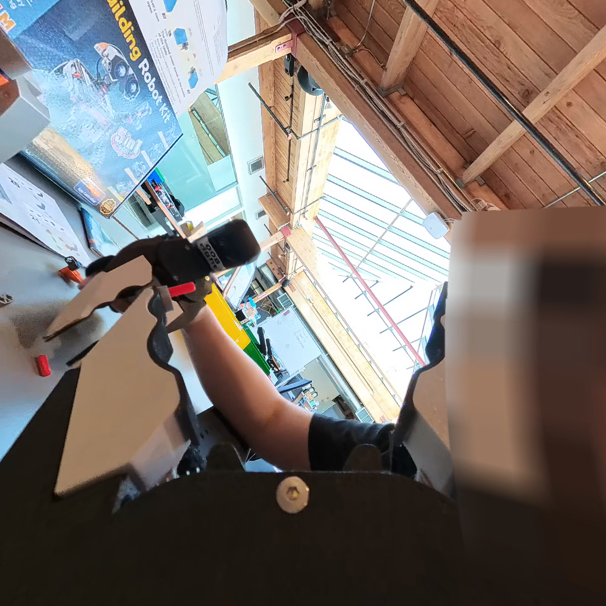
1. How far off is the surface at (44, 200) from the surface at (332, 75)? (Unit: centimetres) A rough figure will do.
346 cm.
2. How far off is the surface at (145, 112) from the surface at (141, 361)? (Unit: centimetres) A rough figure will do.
52 cm.
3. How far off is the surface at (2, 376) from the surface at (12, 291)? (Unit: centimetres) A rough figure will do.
8 cm.
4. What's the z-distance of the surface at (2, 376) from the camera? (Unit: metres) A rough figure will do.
0.16 m.
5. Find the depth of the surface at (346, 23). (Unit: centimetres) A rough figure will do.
302 cm.
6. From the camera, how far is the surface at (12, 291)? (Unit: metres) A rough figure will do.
0.21 m.
